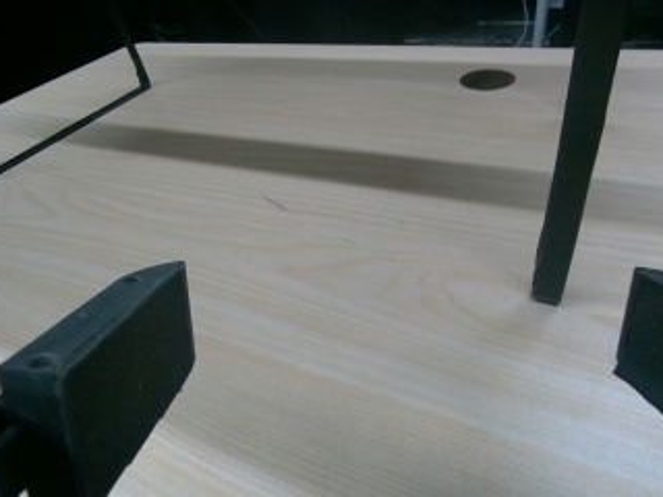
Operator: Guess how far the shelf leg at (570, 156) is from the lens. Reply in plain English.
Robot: The shelf leg at (570, 156) is at a depth of 14.8 centimetres.
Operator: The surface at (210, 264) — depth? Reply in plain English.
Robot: From the lens, the surface at (210, 264) is about 25.7 centimetres away.
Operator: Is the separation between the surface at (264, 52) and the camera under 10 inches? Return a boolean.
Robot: False
